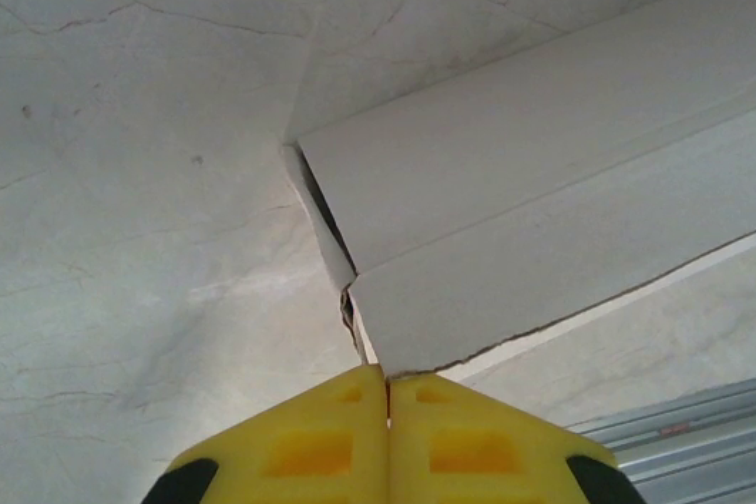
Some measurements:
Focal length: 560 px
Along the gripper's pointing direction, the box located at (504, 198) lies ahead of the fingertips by 4 centimeters.
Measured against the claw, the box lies right.
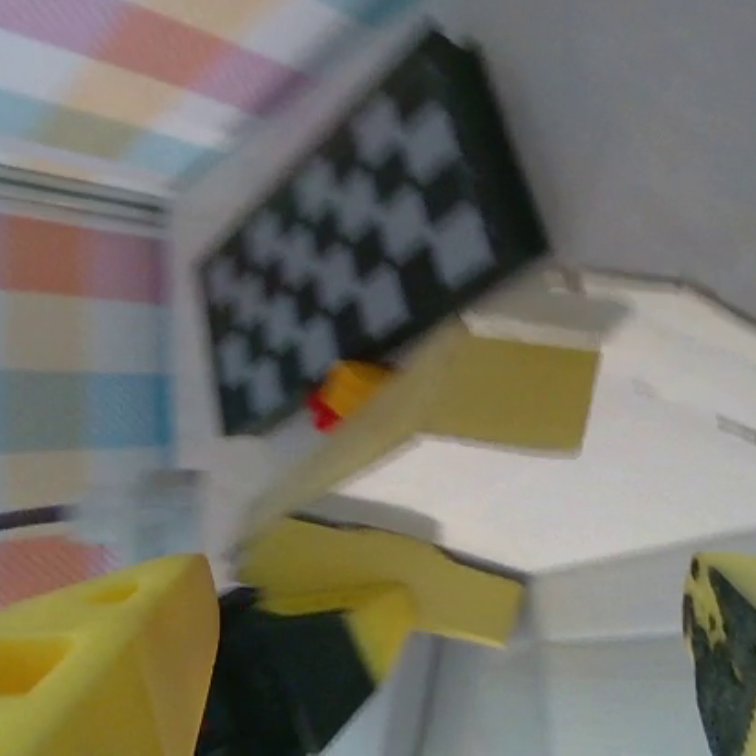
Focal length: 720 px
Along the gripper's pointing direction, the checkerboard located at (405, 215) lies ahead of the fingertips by 40 centimeters.
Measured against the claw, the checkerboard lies left.
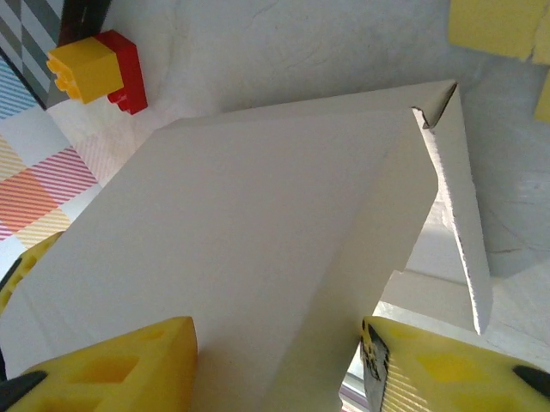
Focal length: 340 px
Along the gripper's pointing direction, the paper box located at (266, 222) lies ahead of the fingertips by 3 centimeters.
